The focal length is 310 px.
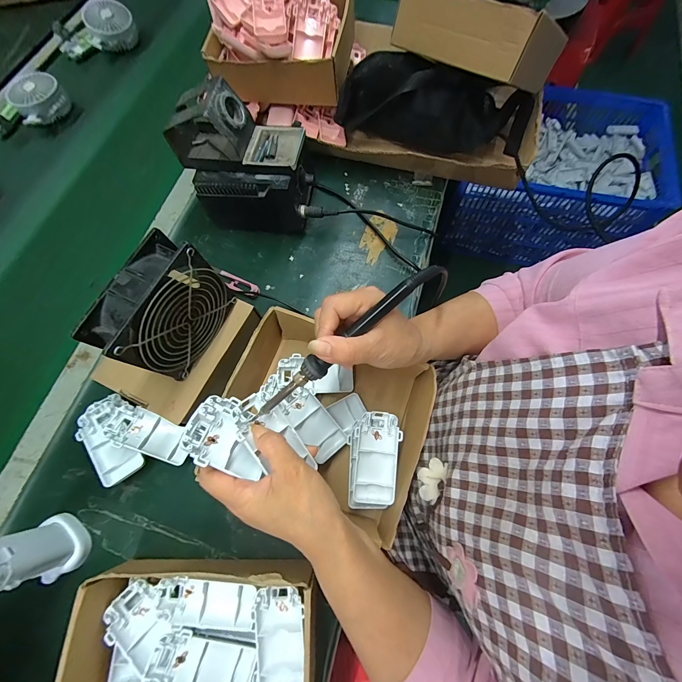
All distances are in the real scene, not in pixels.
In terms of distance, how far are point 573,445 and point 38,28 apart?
1367 mm

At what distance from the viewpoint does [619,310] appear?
0.21 m

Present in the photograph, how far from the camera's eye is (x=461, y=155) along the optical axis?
519 millimetres

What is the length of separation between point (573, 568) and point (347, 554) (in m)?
0.15

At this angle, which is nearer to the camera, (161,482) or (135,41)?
(161,482)

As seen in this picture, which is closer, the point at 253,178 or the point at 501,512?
the point at 501,512

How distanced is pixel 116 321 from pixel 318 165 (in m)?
0.41

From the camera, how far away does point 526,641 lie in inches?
7.24

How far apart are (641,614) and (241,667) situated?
34.3 centimetres

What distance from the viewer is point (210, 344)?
381mm

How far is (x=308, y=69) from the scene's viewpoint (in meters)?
0.47

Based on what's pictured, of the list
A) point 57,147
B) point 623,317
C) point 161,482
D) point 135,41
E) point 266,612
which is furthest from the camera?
point 135,41

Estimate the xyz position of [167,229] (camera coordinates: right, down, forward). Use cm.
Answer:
(-28.0, -18.0, 50.3)

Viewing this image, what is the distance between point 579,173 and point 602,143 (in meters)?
0.22

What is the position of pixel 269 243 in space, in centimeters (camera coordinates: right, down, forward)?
(-11.2, -15.4, 48.5)

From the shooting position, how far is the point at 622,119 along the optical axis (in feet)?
3.43

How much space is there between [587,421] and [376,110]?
0.51 m

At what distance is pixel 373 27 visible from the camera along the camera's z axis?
589 mm

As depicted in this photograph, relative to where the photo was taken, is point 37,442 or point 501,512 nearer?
point 501,512

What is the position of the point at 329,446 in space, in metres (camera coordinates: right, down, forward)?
(-0.014, 0.124, 0.363)

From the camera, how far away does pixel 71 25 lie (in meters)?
0.64

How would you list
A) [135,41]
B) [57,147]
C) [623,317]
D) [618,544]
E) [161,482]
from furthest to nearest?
1. [135,41]
2. [57,147]
3. [161,482]
4. [623,317]
5. [618,544]

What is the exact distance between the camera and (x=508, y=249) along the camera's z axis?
4.048 ft
